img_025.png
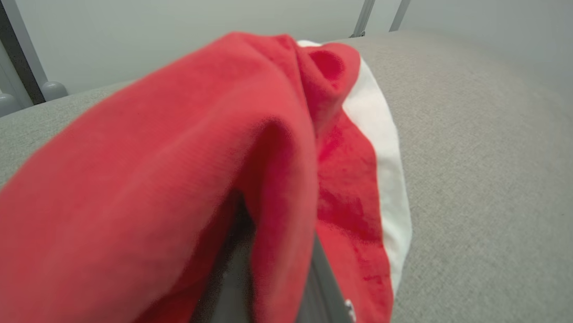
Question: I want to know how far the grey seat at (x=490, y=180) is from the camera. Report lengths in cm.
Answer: 25.7

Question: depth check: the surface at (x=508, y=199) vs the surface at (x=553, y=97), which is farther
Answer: surface at (x=553, y=97)

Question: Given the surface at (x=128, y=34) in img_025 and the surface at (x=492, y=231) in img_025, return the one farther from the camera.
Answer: surface at (x=128, y=34) in img_025

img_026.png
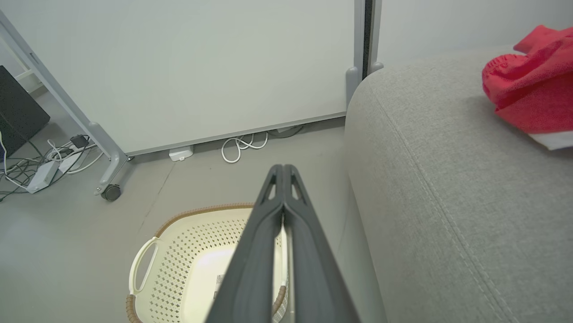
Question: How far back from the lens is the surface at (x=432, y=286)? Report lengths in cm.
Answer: 19.6

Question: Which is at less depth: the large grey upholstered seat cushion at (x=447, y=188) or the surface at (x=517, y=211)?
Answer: surface at (x=517, y=211)

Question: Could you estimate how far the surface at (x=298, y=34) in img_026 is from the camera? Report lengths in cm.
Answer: 63.0

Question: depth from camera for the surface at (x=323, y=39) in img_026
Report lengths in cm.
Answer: 64.3

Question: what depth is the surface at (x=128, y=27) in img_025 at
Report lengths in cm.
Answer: 49.4

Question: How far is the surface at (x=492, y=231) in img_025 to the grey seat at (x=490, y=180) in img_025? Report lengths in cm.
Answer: 6.7

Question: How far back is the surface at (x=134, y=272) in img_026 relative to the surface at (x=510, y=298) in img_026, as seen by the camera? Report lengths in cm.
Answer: 25.6

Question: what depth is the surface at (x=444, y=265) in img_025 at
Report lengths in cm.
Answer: 18.2

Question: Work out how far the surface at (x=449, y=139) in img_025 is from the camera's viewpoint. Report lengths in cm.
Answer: 29.3

